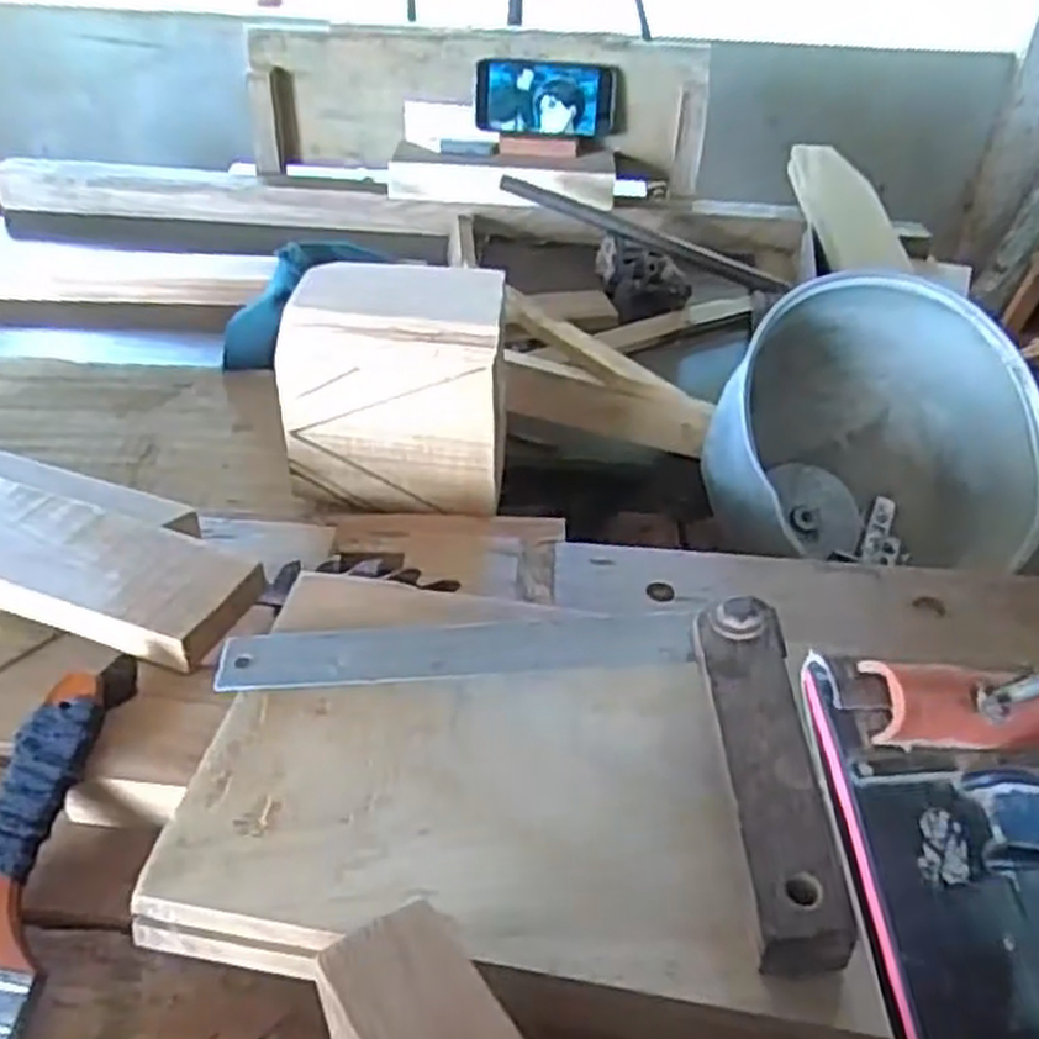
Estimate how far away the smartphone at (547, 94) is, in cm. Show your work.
Edges: (474, 95), (619, 103)
True span parallel to the image plane ≈ 17.9 cm
Span in the image = √((619 - 474)² + (103 - 95)²) = 145 px
Focal length ≈ 990 px
Depth = focal length · true span / span in the image = 990 · 17.9 / 145 = 122.2 cm
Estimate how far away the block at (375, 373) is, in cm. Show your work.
Edges: (389, 263), (389, 512)
True span parallel to the image plane ≈ 16.8 cm
Span in the image = 512 - 263 = 249 px
Depth = focal length · true span / span in the image = 990 · 16.8 / 249 = 66.8 cm
